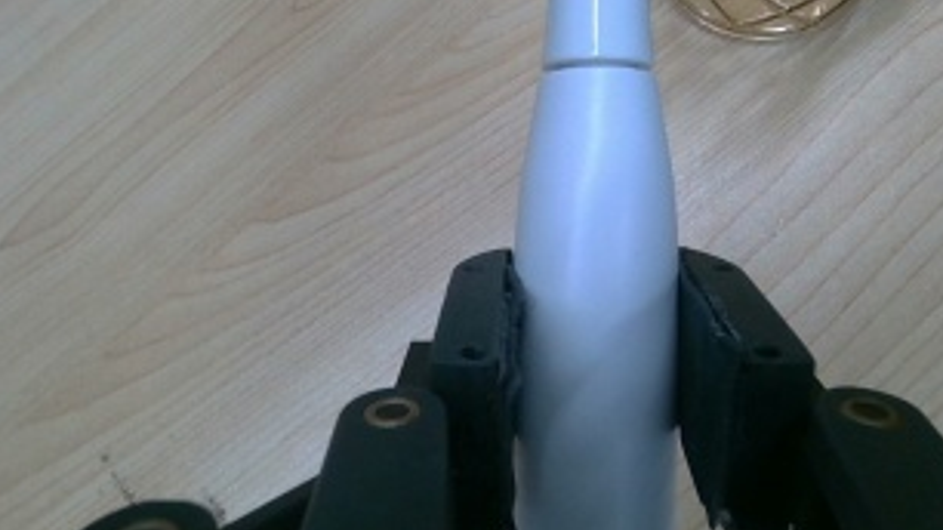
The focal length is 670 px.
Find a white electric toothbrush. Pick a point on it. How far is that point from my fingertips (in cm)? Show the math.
Where the fingertips would meet: at (581, 312), depth ≈ 11.4 cm
White electric toothbrush: at (599, 229), depth ≈ 8.8 cm
Ahead = object depth - fingertip depth = 8.8 - 11.4 = -2.6 cm
Right of the fingertips ≈ 0.0 cm
Down from the fingertips ≈ -1.3 cm
Distance = √(ahead² + right² + down²) = √((-2.6)² + 0.0² + (-1.3)²) = 2.9 cm
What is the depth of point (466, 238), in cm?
20.5
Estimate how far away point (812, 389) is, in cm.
7.4
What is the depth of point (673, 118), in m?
0.206
